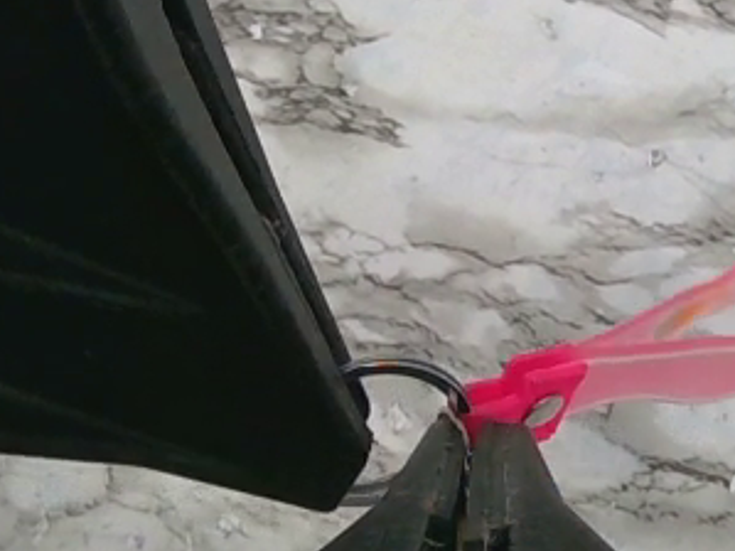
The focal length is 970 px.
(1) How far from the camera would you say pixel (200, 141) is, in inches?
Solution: 4.3 in
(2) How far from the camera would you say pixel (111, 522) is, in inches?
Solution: 13.9 in
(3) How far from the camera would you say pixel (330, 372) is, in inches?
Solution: 5.2 in
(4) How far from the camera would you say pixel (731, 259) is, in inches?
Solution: 13.8 in
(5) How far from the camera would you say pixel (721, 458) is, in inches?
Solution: 12.5 in
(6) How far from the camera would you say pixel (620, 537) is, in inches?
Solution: 12.4 in
